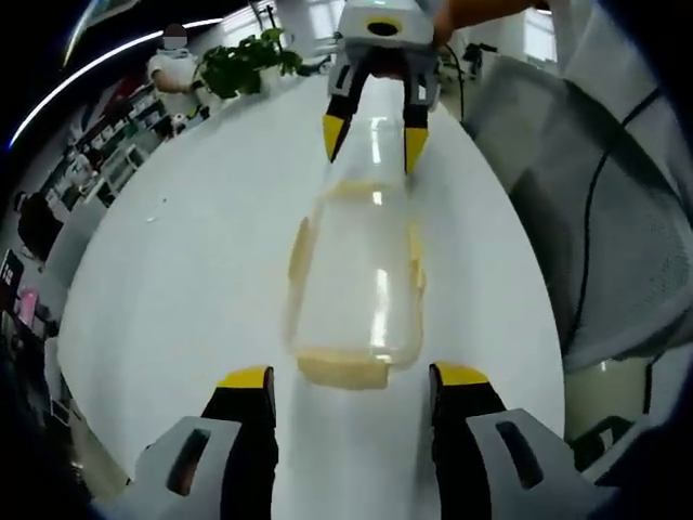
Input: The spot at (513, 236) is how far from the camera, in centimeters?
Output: I'd estimate 19.8 centimeters.
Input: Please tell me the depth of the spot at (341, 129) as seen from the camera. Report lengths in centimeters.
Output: 19.1 centimeters.
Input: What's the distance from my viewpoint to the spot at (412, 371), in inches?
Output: The camera is 5.9 inches from the spot at (412, 371).
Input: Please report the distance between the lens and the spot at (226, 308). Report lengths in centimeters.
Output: 19.8 centimeters from the camera.
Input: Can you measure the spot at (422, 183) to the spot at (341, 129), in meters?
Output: I'd say 0.118 meters.
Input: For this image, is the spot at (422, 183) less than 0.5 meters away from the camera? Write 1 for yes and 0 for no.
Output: 1
